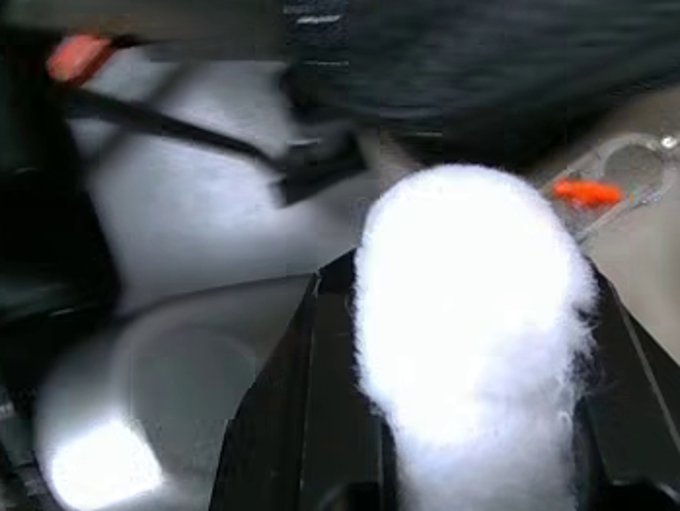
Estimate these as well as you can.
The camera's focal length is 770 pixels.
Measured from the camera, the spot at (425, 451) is 6.6 centimetres away.
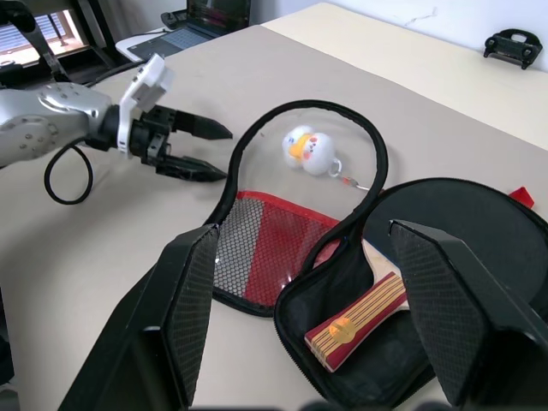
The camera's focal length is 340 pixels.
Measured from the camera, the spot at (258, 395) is 25.3 centimetres away.
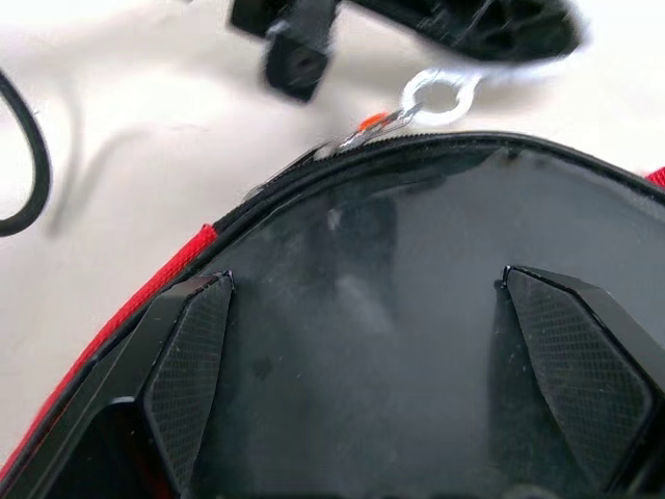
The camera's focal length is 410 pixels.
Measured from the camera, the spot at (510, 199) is 11.5 centimetres away.
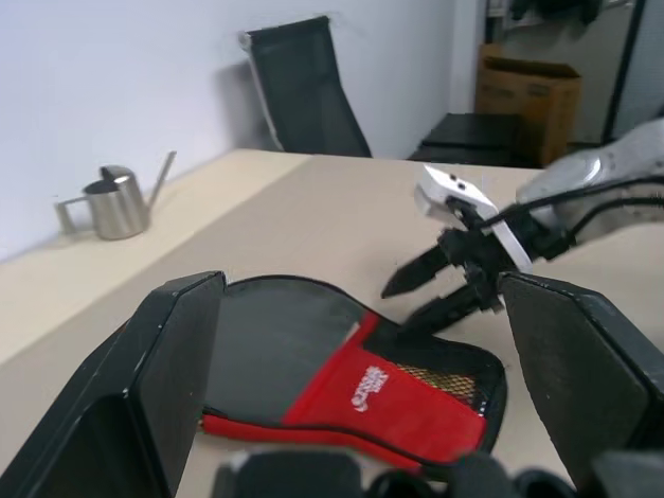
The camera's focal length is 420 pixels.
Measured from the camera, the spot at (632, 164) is 26.5 centimetres away.
